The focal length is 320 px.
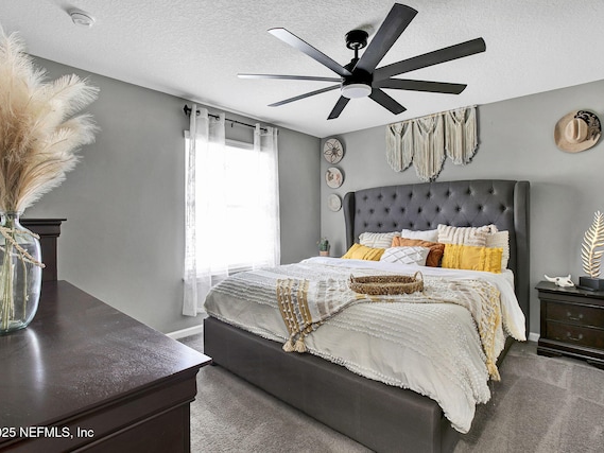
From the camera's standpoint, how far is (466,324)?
5.54ft

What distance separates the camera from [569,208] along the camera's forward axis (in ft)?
9.83

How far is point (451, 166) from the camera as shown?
3730 millimetres

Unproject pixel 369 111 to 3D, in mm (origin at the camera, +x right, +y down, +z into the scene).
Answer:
(815, -1366, 3783)

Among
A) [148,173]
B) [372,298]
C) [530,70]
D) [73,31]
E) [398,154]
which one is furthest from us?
[398,154]

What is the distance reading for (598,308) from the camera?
2526 mm

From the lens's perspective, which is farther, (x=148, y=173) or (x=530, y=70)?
(x=148, y=173)

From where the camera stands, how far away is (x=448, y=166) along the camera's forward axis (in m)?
3.76

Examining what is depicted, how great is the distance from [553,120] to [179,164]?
3.83m

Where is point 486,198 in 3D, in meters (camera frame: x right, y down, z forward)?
(1.97, -0.29, 3.33)

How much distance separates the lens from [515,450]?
5.37 feet

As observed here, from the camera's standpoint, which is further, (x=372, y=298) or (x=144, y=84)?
(x=144, y=84)

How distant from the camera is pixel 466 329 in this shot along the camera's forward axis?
1658mm

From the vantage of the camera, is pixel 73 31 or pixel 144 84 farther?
pixel 144 84

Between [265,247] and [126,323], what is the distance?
10.6 feet

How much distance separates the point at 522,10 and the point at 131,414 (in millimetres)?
2696

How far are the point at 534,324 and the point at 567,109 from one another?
2.15 m

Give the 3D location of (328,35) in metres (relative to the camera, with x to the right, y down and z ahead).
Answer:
(0.19, -1.33, 2.22)

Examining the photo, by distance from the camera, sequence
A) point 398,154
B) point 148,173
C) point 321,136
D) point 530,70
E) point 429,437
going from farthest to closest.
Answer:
1. point 321,136
2. point 398,154
3. point 148,173
4. point 530,70
5. point 429,437

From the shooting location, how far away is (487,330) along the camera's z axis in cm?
190

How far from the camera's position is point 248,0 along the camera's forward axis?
1.89m

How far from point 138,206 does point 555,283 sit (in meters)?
4.02

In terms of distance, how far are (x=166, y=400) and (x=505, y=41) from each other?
2897 mm
